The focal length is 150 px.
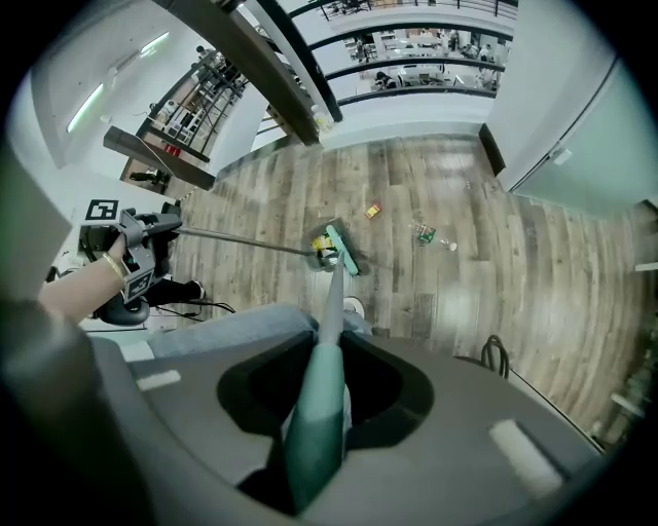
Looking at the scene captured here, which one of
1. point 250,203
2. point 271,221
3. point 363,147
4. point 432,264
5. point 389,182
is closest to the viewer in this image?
point 432,264

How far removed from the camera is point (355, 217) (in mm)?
838

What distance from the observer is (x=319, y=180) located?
37.85 inches

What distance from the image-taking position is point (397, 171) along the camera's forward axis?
0.77m

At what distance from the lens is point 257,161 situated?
4.166 ft

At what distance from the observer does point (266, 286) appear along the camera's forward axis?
1020mm

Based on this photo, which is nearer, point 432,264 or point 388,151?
point 432,264

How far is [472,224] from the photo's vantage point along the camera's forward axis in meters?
0.60

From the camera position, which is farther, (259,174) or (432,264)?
(259,174)

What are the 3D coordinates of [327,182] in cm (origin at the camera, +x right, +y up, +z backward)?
(-1.2, 48.3, -93.5)

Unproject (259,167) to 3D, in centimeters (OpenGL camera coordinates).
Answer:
(-63.5, 82.3, -123.7)

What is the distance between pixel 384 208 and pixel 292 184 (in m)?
0.67

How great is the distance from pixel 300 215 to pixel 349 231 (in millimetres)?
350

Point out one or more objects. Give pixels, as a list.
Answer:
- green broom handle (321,390)

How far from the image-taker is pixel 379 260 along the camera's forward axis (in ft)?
2.49

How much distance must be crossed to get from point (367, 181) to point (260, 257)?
87.4 centimetres

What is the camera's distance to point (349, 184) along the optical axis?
875 mm

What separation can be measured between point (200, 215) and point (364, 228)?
202.9 cm
